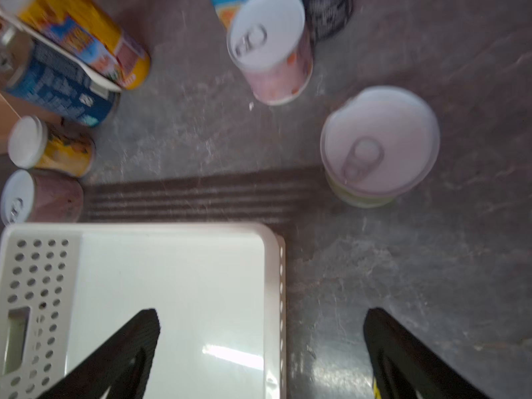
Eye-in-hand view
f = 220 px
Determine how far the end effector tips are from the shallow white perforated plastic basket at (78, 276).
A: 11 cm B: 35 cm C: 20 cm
B
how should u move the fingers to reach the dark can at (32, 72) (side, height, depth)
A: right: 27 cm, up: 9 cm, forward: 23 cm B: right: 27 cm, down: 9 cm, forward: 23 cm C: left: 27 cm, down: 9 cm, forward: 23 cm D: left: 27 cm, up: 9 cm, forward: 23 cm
D
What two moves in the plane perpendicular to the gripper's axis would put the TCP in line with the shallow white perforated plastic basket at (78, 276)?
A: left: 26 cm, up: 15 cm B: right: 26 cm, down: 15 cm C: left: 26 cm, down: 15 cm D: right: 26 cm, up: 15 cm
C
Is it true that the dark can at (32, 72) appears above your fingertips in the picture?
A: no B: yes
B
